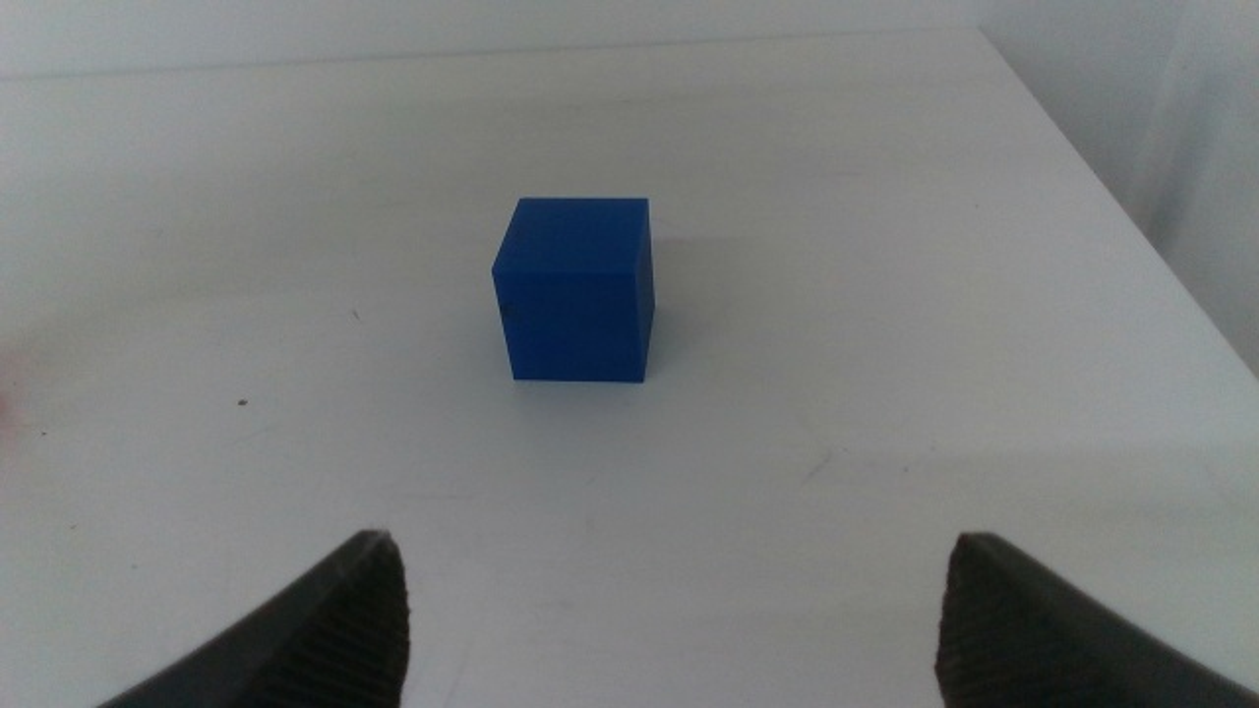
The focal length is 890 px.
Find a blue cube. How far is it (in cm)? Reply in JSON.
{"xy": [575, 292], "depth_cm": 31.2}
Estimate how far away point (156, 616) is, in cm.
26.6
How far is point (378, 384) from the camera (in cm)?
34.4
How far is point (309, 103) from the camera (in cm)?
57.4
